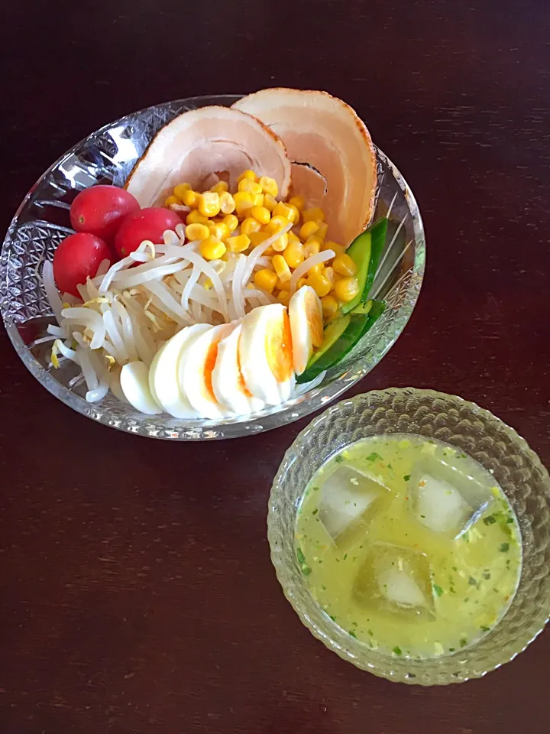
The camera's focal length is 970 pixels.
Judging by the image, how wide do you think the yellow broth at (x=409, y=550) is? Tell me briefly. Something like 89mm.
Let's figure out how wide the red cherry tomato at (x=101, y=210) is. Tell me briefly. Looks like 27mm.
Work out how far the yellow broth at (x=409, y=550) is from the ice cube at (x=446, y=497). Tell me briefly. Straight line: 26mm.
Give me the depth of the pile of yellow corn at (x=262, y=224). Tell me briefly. It's roughly 439mm from the lens.
